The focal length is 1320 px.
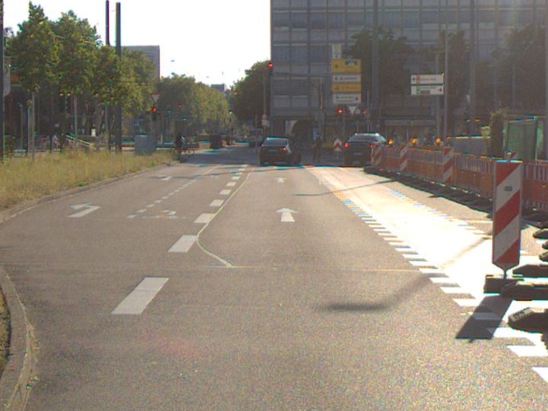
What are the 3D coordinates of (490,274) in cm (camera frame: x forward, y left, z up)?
(1539, -252, -76)

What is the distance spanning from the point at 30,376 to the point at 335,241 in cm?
1197

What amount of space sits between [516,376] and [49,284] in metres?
6.33

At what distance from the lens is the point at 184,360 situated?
914 centimetres

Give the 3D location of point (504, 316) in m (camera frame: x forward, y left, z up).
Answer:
(11.74, -2.04, -0.93)

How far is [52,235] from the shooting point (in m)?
20.1

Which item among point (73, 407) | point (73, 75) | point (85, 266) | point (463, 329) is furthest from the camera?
point (73, 75)

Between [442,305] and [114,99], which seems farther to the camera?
[114,99]

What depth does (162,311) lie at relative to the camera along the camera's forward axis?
458 inches

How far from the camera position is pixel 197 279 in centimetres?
1438

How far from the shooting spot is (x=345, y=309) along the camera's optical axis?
12.0 meters

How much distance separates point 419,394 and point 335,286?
19.3 ft

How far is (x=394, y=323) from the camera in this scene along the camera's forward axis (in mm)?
11225

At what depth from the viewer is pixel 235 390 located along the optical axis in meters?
8.08

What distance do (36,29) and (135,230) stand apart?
991 inches

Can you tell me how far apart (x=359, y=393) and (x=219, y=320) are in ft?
11.0

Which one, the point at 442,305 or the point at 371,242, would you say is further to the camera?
the point at 371,242

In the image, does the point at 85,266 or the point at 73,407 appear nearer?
the point at 73,407

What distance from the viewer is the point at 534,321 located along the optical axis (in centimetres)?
1098

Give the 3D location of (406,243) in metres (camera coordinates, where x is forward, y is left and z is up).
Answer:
(19.91, -1.99, -0.53)

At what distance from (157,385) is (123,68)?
190 ft

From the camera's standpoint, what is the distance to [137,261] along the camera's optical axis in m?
16.2

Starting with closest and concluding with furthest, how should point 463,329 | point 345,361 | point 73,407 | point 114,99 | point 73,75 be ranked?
point 73,407 → point 345,361 → point 463,329 → point 73,75 → point 114,99
